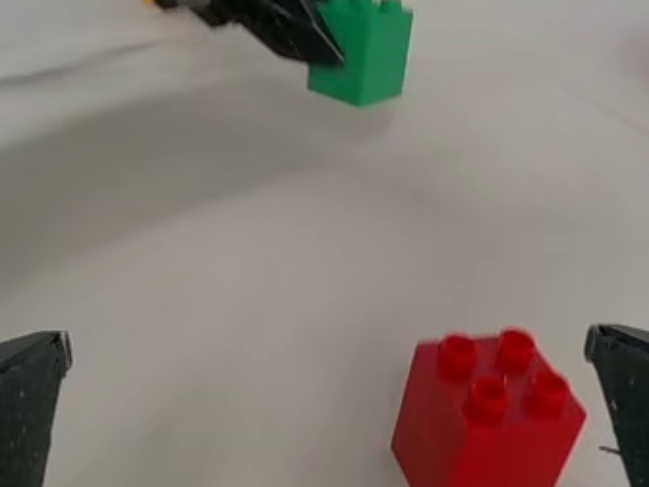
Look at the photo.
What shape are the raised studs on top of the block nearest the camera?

Short round cylinders

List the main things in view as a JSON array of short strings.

["red toy block", "green toy block", "black gripper holding a block", "black gripper fingers at the left and right edges", "pale surface"]

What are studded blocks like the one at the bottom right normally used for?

Building things in play

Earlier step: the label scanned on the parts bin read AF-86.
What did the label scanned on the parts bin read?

AF-86

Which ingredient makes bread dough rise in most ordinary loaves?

Yeast

Measure the straight-line distance from the red cube located at 481,429 to the point at 194,397. In centimetres, please. Digits only.

8.5

